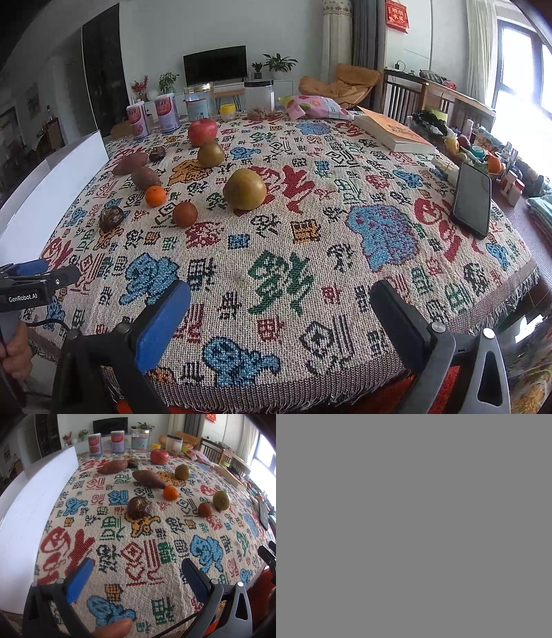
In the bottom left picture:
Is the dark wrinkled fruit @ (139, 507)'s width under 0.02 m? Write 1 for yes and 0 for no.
0

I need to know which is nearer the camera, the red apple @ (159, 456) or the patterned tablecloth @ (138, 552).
the patterned tablecloth

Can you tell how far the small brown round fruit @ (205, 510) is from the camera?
17.8 cm

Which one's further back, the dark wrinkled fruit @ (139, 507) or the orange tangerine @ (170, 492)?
the orange tangerine

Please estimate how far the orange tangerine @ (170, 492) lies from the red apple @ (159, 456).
20.2 cm

